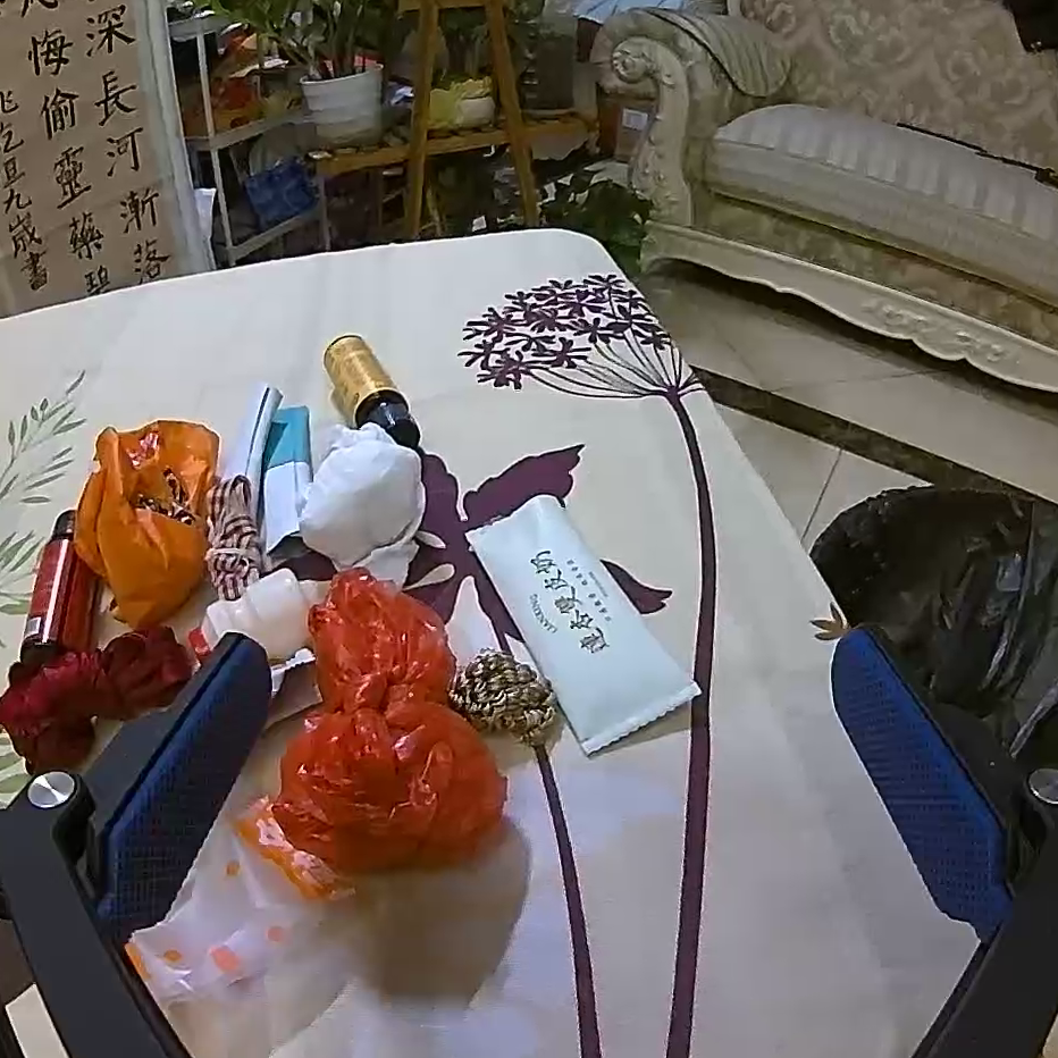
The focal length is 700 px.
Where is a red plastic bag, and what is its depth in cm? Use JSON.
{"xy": [388, 775], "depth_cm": 13.3}
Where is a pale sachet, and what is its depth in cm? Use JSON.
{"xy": [581, 622], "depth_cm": 20.2}
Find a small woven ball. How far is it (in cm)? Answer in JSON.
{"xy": [504, 696], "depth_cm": 17.8}
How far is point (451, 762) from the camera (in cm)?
14.3
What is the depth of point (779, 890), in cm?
14.4
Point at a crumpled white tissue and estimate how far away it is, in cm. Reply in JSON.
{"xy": [366, 497], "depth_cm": 21.7}
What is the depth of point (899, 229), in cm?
128.4
